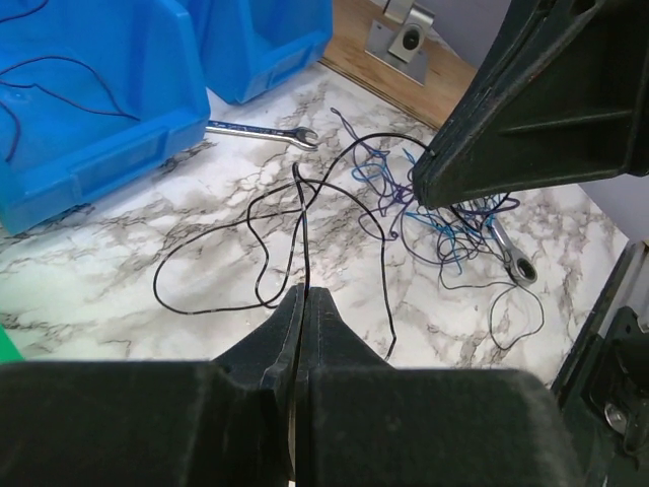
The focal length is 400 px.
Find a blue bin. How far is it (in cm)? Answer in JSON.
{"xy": [75, 154], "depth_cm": 23.7}
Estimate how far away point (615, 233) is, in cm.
63.5
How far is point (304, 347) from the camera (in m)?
0.089
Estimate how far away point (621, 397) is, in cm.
42.3
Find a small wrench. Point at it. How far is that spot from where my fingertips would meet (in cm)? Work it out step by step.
Where the fingertips would meet: at (310, 298), depth ≈ 14.9 cm
Small wrench: at (519, 266), depth ≈ 46.9 cm
Forward = object depth − fingertip depth = 46.9 − 14.9 = 32.0 cm
Right of the fingertips ≈ 23.5 cm
Down from the fingertips ≈ 0.3 cm
Total distance = √(forward² + right² + down²) = √(32.0² + 23.5² + 0.3²) = 39.7 cm
